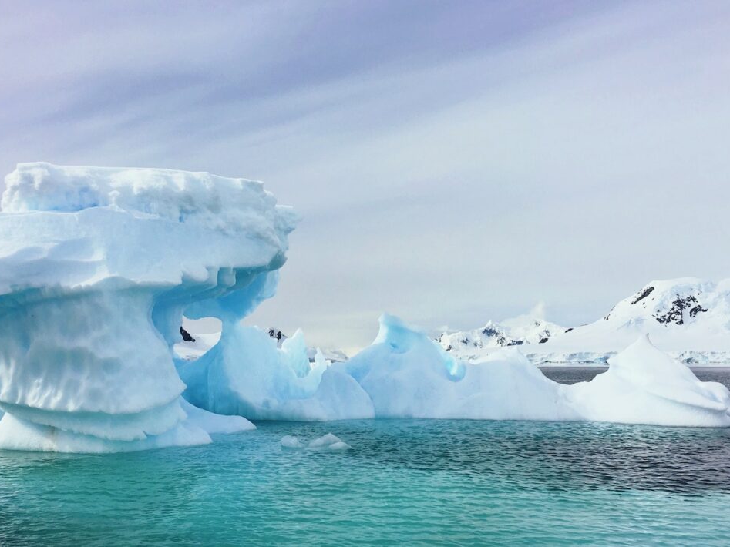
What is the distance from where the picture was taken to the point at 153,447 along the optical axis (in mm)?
19909

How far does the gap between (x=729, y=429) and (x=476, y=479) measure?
584 inches

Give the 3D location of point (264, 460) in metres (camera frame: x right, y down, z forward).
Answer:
(-2.54, 4.70, 18.00)

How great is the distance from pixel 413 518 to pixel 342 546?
205cm

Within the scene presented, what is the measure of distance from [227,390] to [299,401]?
8.92 feet

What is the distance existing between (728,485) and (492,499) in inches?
225

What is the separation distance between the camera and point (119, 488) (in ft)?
48.3

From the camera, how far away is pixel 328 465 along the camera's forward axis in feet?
57.0

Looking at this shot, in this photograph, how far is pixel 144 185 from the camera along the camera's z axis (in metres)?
20.9

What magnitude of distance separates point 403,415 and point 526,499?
14.9 meters

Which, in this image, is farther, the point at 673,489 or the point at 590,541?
the point at 673,489

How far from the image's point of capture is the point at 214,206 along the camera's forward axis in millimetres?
22040

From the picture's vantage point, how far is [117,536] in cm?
1131

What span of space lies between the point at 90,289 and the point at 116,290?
689mm

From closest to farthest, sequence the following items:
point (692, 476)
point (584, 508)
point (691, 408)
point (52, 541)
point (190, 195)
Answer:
1. point (52, 541)
2. point (584, 508)
3. point (692, 476)
4. point (190, 195)
5. point (691, 408)

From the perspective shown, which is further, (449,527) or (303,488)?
(303,488)

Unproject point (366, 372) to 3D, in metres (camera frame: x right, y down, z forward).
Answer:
(0.06, 4.23, 30.59)

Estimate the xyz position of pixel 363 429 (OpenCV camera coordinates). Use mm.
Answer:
(-57, 5408, 24844)

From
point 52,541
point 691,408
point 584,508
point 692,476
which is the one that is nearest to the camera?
point 52,541

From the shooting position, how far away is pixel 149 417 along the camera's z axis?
770 inches

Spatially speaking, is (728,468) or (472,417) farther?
(472,417)

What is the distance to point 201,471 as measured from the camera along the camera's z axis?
16.5m

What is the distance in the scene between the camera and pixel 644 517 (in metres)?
12.8
